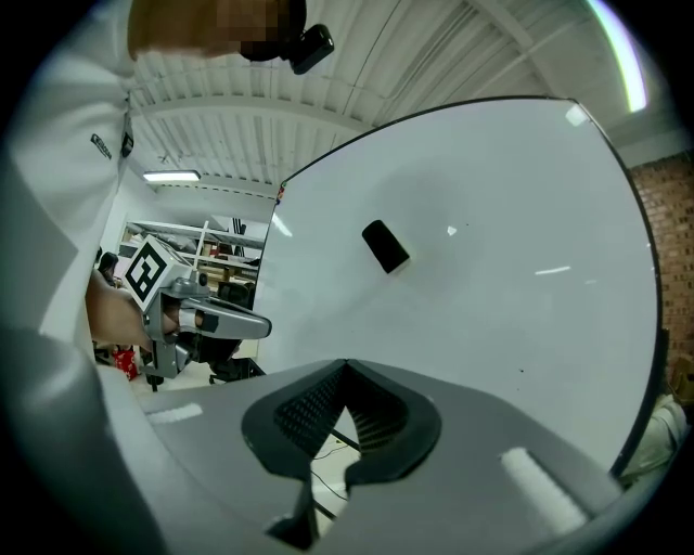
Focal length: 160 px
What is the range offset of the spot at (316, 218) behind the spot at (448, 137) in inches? 8.9 in.
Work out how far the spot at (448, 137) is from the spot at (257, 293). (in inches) 33.7 in.
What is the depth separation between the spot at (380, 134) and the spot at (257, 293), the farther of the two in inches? 8.0 in.
